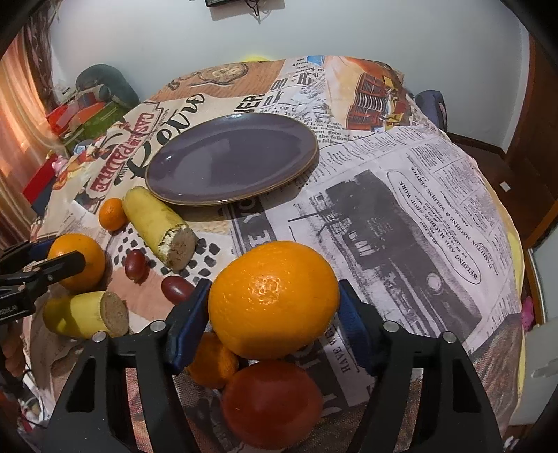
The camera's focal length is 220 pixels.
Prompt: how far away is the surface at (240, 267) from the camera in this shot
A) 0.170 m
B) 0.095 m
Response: B

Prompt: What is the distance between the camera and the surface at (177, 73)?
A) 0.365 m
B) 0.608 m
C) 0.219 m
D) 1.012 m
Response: D

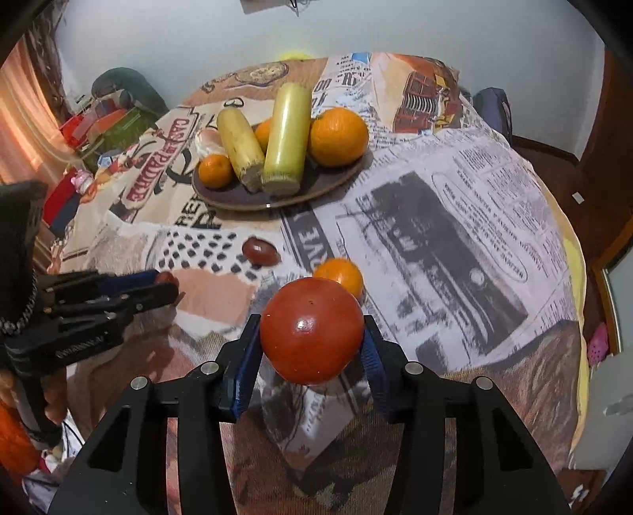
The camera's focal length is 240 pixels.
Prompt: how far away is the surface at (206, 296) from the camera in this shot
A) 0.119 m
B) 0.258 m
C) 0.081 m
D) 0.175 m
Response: D

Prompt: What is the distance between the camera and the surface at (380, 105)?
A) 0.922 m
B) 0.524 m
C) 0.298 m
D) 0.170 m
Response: C

